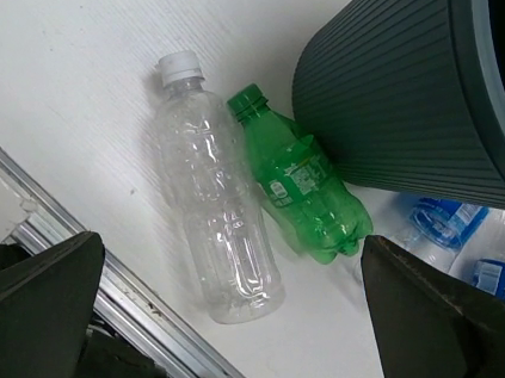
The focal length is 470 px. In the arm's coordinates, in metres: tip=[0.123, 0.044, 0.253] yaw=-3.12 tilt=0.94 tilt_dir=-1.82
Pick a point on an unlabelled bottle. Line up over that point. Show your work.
Unlabelled bottle: pixel (205, 174)
Going straight down, the gripper lands at: (139, 213)
Error right in the picture ≈ 0.043 m
Error up in the picture ≈ 0.030 m
Picture right, in the arm's axes = (cos(yaw), sin(yaw)) = (cos(-3.12), sin(-3.12)) = (-1.000, -0.022)
Picture up, in the arm's axes = (-sin(yaw), cos(yaw)) = (0.022, -1.000)
Move = error right × picture right + error up × picture up = 0.043 × (-1.000, -0.022) + 0.030 × (0.022, -1.000) = (-0.042, -0.031) m
New position = tip + move = (0.123, 0.044) + (-0.042, -0.031) = (0.081, 0.013) m
Distance to move = √((-0.042)² + (-0.031)²) = 0.052 m
Lined up already (within 0.02 m)? 0.052 ≥ 0.02, so no
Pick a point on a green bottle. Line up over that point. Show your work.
Green bottle: pixel (322, 222)
Going straight down, the gripper lands at: (139, 213)
Error right in the picture ≈ 0.139 m
Error up in the picture ≈ -0.007 m
Picture right, in the arm's axes = (cos(yaw), sin(yaw)) = (cos(-3.12), sin(-3.12)) = (-1.000, -0.022)
Picture up, in the arm's axes = (-sin(yaw), cos(yaw)) = (0.022, -1.000)
Move = error right × picture right + error up × picture up = 0.139 × (-1.000, -0.022) + (-0.007) × (0.022, -1.000) = (-0.139, 0.004) m
New position = tip + move = (0.123, 0.044) + (-0.139, 0.004) = (-0.016, 0.048) m
Distance to move = √((-0.139)² + 0.004²) = 0.139 m
Lined up already (within 0.02 m)? 0.139 ≥ 0.02, so no
